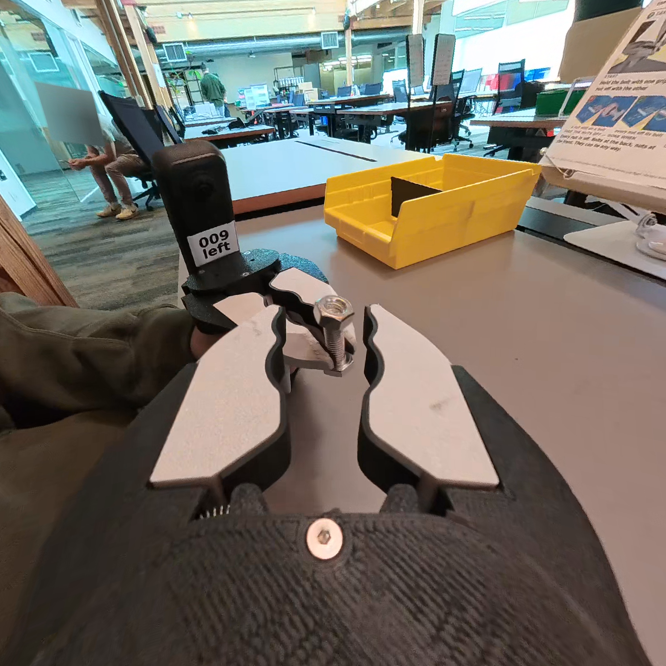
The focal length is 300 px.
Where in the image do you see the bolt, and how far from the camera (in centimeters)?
(334, 343), 14.8 centimeters

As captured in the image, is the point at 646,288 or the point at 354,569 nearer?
the point at 354,569

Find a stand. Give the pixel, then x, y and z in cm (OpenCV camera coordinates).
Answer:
[633, 196], at (34.5, -15.8, 35.7)

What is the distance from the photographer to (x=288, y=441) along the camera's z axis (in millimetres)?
78

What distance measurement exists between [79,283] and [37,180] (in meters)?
3.708

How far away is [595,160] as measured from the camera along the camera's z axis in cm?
39.5

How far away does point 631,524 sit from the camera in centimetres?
18.9

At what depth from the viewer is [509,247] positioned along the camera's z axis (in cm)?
49.3

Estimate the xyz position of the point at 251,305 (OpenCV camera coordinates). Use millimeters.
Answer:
(-52, -18, 187)

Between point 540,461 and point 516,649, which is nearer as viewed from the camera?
point 516,649

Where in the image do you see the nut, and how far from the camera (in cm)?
(333, 312), 14.3 cm

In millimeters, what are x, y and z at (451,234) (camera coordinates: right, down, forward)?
(181, -153, 469)

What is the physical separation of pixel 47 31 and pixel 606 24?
6.848 metres

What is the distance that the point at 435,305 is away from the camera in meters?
0.383

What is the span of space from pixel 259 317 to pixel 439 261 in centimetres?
42.4

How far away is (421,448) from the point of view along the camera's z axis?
0.070m

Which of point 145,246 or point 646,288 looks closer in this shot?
point 646,288

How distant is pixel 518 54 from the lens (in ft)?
15.812

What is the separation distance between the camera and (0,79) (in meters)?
3.456

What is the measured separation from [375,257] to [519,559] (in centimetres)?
46.6

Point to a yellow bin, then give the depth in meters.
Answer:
(428, 212), 0.417 meters
